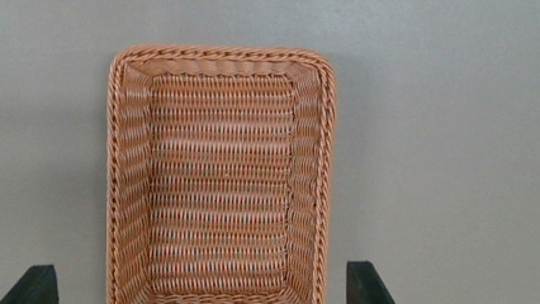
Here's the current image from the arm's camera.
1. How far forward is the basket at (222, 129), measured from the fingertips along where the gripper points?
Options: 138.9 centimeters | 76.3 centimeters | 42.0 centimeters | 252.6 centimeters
42.0 centimeters
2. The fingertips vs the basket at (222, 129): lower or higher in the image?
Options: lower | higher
lower
